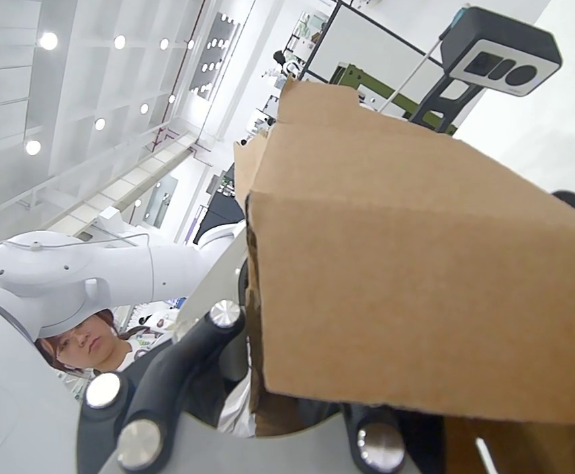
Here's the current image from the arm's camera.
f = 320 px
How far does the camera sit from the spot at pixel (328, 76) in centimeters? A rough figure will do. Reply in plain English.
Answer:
Looks like 147 cm.
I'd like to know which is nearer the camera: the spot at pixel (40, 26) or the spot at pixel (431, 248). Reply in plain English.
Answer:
The spot at pixel (431, 248).
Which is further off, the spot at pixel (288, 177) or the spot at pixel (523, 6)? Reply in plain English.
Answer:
The spot at pixel (523, 6) is deeper.
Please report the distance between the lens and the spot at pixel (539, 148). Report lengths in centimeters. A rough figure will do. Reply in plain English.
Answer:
About 35 cm from the camera.
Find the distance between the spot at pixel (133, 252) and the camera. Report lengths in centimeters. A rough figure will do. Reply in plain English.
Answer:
That's 48 cm.
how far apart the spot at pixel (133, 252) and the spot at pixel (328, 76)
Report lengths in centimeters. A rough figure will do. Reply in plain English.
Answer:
~134 cm
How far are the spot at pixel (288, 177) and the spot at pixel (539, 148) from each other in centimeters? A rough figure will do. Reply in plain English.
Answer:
They're about 41 cm apart.
